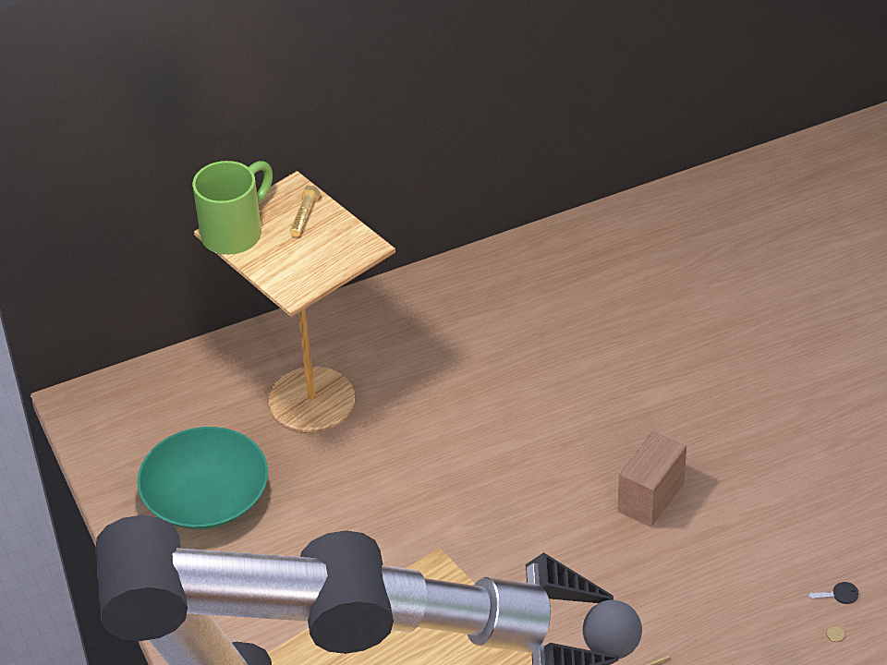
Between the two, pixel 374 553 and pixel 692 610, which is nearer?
pixel 374 553

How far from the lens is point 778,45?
285.5 centimetres

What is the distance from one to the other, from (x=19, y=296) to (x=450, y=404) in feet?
1.691

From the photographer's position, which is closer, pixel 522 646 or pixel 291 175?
pixel 522 646

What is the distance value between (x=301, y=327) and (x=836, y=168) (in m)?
0.785

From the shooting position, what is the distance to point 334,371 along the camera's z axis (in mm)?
2698

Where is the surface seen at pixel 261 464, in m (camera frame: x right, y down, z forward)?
(-0.208, 0.150, 2.569)

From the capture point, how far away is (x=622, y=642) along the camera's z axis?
220.8 centimetres

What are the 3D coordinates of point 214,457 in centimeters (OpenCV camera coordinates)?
(-26.4, 14.4, 260.5)

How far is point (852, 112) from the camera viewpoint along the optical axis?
3.003 m

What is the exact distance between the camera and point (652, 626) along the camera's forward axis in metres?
2.433

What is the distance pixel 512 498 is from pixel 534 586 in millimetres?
387

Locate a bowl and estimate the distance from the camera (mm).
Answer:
(202, 477), 2594 mm

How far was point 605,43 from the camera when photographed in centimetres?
272.2

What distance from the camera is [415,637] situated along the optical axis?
2.433 m

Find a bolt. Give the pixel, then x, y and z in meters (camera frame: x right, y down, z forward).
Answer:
(305,207), at (-0.153, -0.138, 2.498)

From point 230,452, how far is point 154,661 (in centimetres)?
28.7

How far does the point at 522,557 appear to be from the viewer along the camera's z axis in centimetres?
250.4

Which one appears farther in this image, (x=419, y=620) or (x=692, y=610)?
(x=692, y=610)
